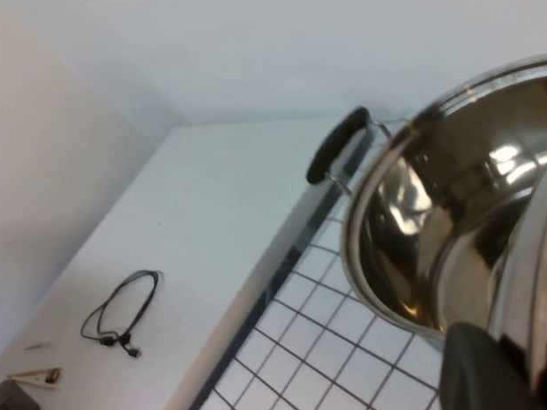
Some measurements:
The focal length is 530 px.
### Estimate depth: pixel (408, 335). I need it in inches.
Roughly 18.8 in.

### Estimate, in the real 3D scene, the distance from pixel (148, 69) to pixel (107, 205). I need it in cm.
Roughly 50.0 cm.

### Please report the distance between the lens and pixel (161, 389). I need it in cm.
Roughly 67.4 cm.

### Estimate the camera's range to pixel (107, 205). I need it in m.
Roughly 1.482 m.

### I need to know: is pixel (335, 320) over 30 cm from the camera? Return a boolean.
True

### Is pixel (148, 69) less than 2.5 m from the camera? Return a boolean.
True

